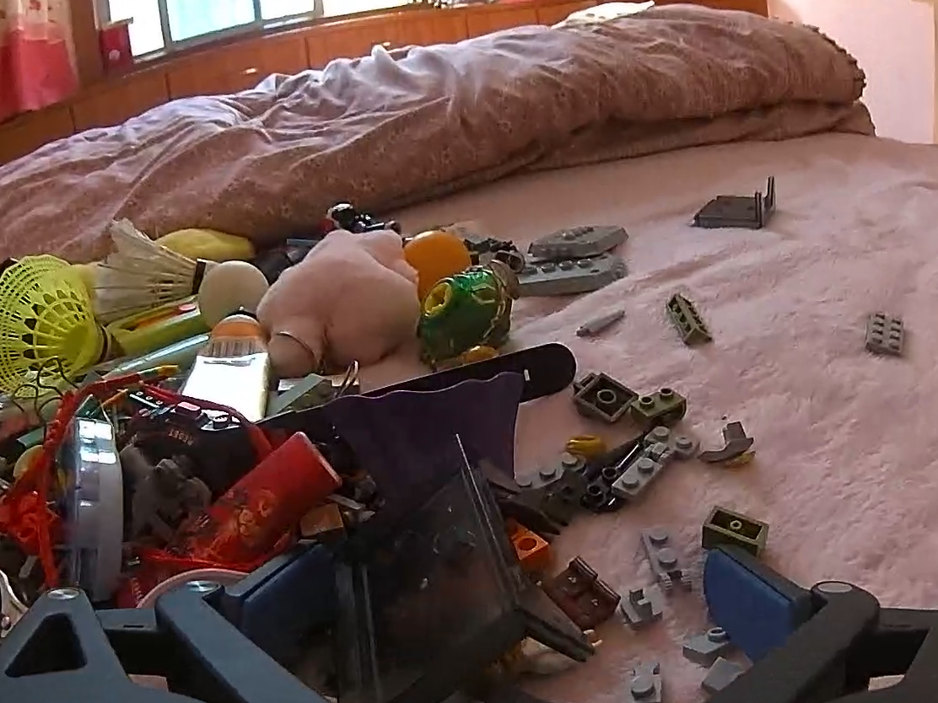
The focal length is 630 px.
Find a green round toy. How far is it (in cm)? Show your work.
Position in the image: (466, 309)
Opposite edges: (418, 330), (513, 297)
Apparent size = sqrt((513 - 418)**2 + (330 - 297)**2) = 101 px
Physical size ~ 4.3 cm
Distance from the camera = focal length * physical size / apparent size = 630 * 4.3 / 101 = 26.8 cm
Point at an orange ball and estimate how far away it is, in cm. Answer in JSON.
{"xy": [438, 256], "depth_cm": 32.8}
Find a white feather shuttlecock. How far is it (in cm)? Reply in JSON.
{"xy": [142, 275], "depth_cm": 32.5}
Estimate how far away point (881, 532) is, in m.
0.153
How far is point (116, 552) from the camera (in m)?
0.136
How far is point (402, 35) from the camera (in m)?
2.109
